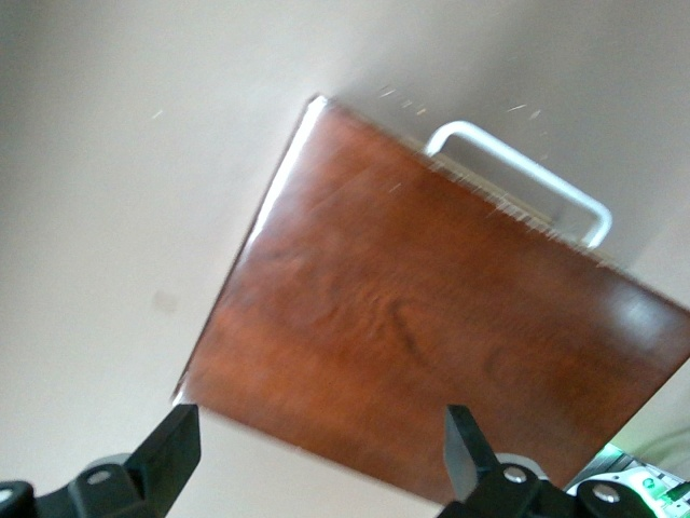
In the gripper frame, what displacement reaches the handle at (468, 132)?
Right: 14.3 centimetres, up: 18.1 centimetres, forward: 31.5 centimetres.

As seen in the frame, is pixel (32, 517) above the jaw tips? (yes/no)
No.

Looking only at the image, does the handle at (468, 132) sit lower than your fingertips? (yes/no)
No.

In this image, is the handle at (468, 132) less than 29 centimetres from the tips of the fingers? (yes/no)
No.

